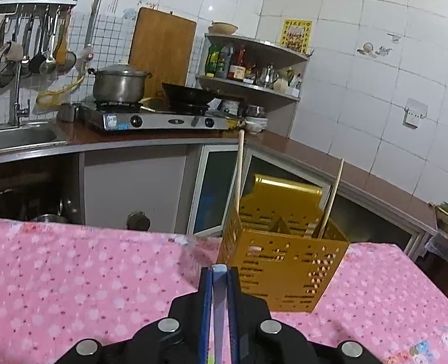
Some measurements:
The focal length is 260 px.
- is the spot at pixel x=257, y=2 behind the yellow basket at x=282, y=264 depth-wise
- Yes
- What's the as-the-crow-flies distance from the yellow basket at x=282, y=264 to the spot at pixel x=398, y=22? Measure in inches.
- 72.7 inches
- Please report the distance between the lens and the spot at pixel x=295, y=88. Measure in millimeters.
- 1770 millimeters
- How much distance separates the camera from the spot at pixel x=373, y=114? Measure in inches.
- 58.0 inches
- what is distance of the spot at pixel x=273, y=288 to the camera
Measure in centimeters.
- 32.0 centimeters
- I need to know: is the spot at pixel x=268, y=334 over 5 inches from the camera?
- No
